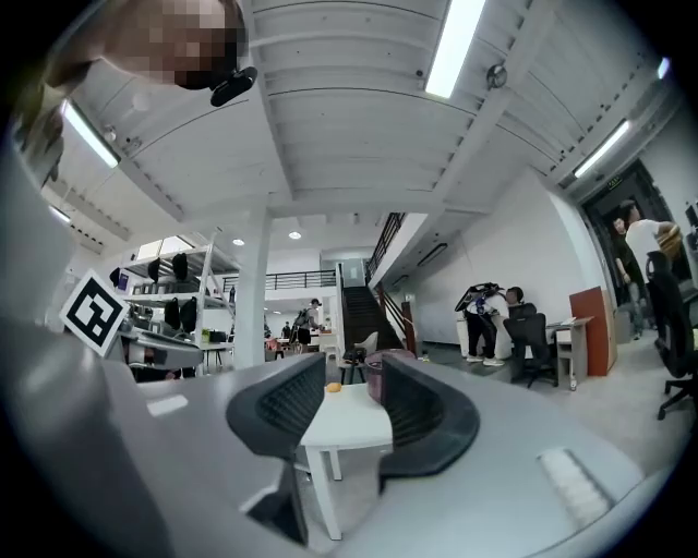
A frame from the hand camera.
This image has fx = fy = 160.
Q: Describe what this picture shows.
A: A fisheye view from a gripper with two dark jaws faces a small white table holding a small orange object and a dark reddish container, in a large room with several people, office chairs, shelves and a staircase.
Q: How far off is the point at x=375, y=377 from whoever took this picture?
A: 0.6 m
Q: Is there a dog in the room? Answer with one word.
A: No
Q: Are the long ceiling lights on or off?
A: They are on.
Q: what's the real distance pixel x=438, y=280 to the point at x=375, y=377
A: 4.1 m
